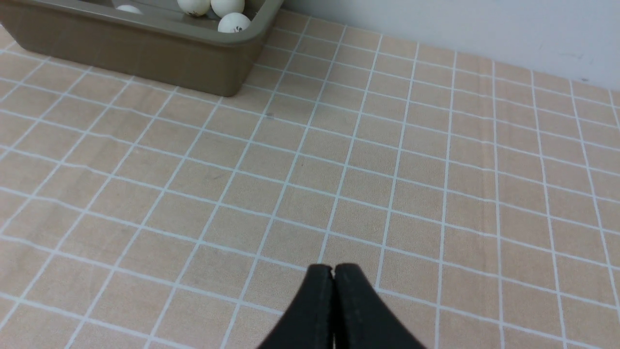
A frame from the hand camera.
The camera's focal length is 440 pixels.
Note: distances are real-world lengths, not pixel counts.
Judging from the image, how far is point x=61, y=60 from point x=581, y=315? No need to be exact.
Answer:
0.55 m
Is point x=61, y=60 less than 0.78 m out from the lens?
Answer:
yes
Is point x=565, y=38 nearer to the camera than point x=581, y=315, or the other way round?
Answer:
point x=581, y=315
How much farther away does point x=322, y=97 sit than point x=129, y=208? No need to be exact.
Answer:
0.12 m
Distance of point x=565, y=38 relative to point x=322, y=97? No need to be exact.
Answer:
0.30 m
